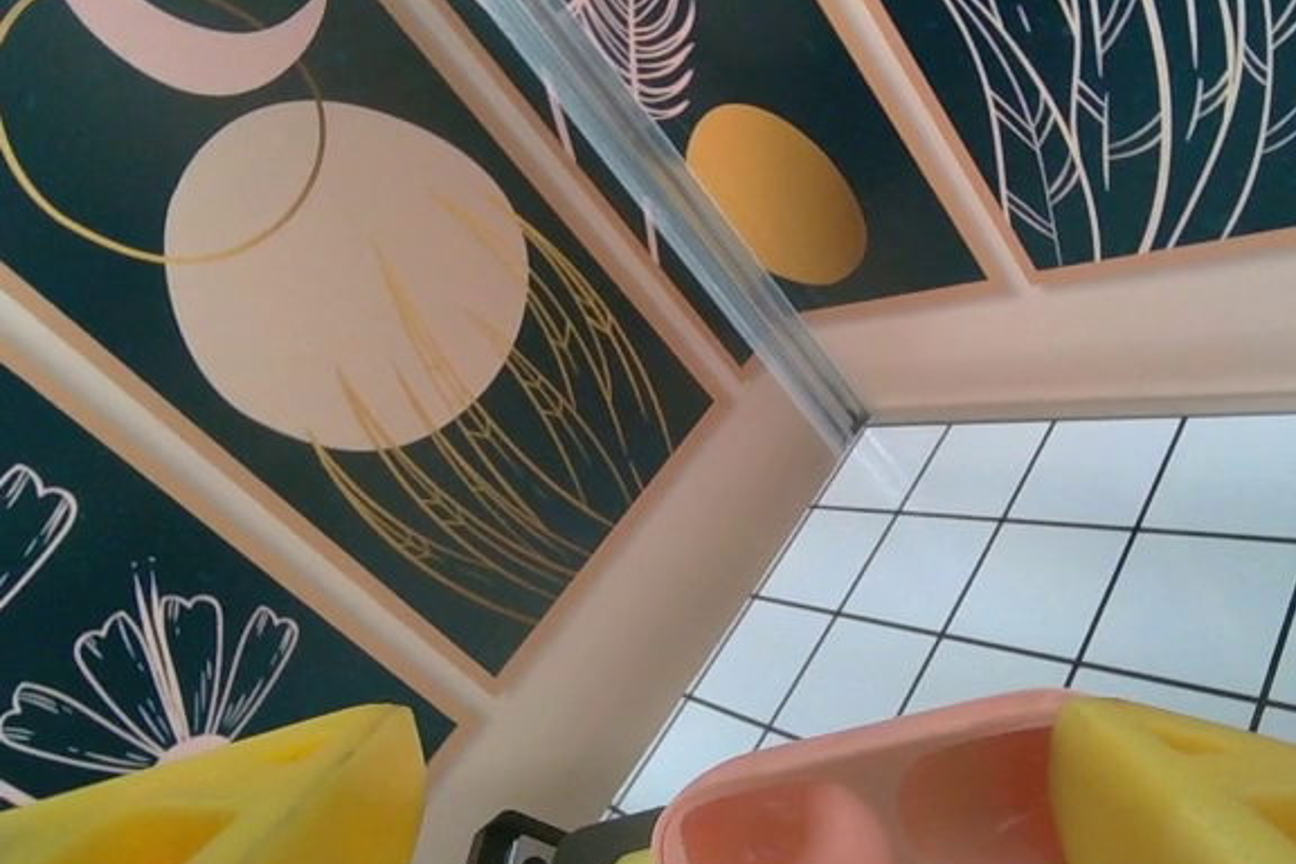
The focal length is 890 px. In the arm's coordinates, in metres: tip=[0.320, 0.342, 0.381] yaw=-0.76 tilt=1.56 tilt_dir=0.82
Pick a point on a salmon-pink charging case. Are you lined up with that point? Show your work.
Salmon-pink charging case: at (797, 838)
Where the gripper would land if lowered straight down: (766, 774)
Gap right in the image ≈ 0.000 m
Gap up in the image ≈ -0.003 m
Image right, in the arm's axes = (cos(yaw), sin(yaw)) = (cos(-0.76), sin(-0.76)) = (0.725, -0.689)
Image up, in the arm's axes = (-sin(yaw), cos(yaw)) = (0.689, 0.725)
Move = gap right × image right + gap up × image up = 0.000 × (0.725, -0.689) + (-0.003) × (0.689, 0.725) = (-0.002, -0.002) m
New position = tip + move = (0.320, 0.342) + (-0.002, -0.002) = (0.318, 0.340) m
Length of the move = √((-0.002)² + (-0.002)²) = 0.003 m
Lined up (within 0.02 m)? 0.003 < 0.02, so yes
